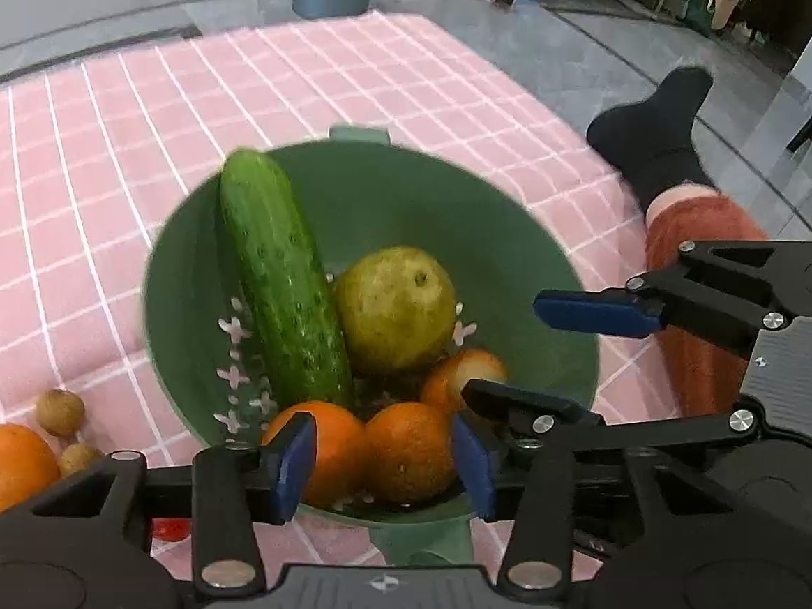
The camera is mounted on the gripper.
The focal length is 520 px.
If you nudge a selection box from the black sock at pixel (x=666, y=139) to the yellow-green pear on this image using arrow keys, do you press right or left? left
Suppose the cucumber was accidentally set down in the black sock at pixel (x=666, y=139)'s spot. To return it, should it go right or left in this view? left
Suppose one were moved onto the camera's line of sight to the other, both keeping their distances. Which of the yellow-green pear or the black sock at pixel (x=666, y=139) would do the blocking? the yellow-green pear
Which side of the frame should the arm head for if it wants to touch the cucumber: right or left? left
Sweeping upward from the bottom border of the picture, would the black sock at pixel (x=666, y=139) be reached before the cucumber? no
